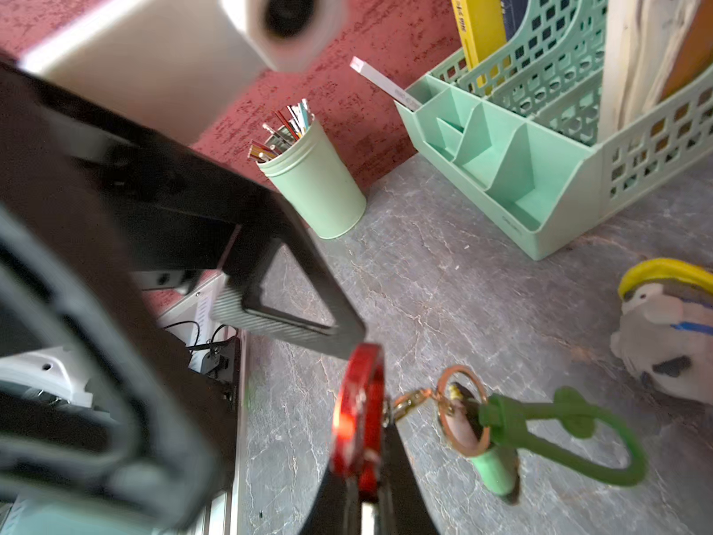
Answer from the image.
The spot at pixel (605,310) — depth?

The spot at pixel (605,310) sits about 0.25 metres away.

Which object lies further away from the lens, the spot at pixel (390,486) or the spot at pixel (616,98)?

The farther one is the spot at pixel (616,98).

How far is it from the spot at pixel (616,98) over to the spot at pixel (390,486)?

Estimated: 0.35 metres.

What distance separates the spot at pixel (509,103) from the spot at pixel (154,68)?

roughly 0.40 metres

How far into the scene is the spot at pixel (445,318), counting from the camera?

0.32 metres, roughly.

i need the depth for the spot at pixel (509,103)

Looks like 0.37 metres.

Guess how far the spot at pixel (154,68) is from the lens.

I'd estimate 0.09 metres.

